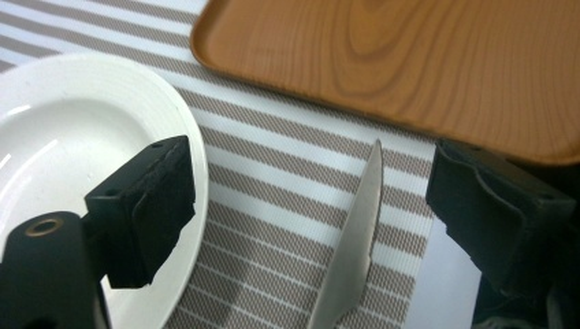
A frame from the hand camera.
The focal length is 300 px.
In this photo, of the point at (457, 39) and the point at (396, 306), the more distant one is the point at (457, 39).
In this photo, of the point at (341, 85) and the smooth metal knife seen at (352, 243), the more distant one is the point at (341, 85).
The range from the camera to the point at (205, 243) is 17.9 centimeters.
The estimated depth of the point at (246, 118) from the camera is 20.4 centimeters.
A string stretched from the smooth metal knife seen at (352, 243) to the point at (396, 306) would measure 3.9 centimeters.
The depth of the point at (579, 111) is 17.2 centimeters.
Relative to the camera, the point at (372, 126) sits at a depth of 19.0 centimeters.
